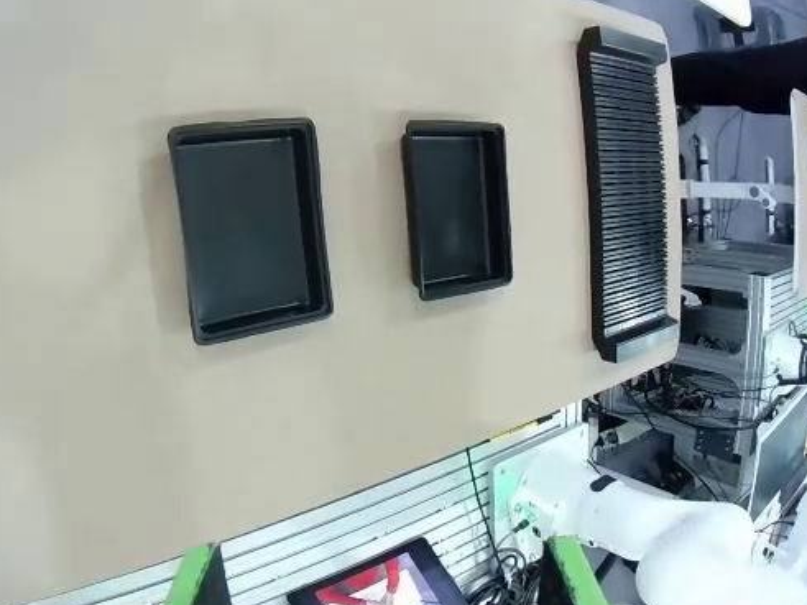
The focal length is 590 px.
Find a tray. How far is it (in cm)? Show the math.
Location: (245, 175)
Opposite edges: (183, 236), (322, 219)
Apparent size = √((322 - 183)² + (236 - 219)²) = 140 px
True size ≈ 13.0 cm
Depth = focal length × true size / apparent size = 590 × 13.0 / 140 = 54.8 cm
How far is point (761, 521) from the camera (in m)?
1.751
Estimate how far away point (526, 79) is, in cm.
67.3
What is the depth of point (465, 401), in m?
0.729
